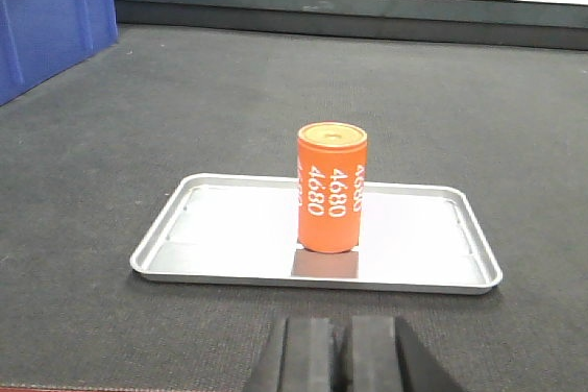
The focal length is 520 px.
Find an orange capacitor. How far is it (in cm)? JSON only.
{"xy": [332, 147], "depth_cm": 32.3}
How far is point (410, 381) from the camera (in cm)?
8.9
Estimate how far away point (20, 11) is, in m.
0.595
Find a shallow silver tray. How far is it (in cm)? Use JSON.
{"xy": [225, 227], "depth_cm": 38.6}
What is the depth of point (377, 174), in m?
0.488
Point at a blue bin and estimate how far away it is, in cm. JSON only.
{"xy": [56, 20], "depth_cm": 67.6}
